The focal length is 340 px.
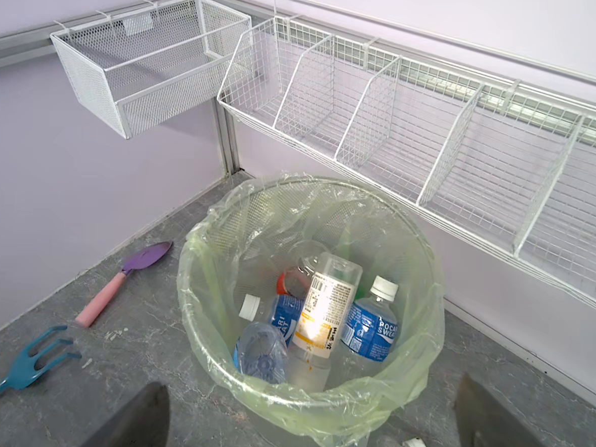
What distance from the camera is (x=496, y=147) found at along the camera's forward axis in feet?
1.477

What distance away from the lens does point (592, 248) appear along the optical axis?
17.41 inches

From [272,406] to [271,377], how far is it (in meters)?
0.082

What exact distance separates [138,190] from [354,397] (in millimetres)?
654

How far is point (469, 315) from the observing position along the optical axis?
63.2 centimetres

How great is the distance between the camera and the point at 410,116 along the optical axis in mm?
506

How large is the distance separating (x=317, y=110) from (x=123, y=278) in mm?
476

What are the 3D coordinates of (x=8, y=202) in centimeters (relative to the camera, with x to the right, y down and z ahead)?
(-46.9, -3.3, 57.0)

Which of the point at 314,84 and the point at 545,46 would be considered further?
the point at 314,84

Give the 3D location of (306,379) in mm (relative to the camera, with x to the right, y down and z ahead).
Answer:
(11, 161, 382)

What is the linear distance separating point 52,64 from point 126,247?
0.354 m

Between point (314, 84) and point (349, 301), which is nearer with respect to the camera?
point (349, 301)

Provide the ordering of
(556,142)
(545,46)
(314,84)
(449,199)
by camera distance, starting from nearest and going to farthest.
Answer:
(545,46) < (556,142) < (449,199) < (314,84)

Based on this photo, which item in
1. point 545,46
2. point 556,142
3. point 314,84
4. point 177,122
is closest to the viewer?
point 545,46

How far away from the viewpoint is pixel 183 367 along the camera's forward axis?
57.9 centimetres

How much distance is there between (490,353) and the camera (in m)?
0.585

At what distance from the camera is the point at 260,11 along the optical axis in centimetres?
57.2

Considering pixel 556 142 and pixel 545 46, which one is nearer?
pixel 545 46

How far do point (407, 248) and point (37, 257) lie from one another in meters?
0.655

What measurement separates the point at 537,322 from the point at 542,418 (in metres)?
0.134

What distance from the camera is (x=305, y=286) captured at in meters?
0.507

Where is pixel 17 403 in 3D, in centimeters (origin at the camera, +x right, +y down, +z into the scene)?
(-42.7, 25.5, 54.8)

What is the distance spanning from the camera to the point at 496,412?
0.252ft
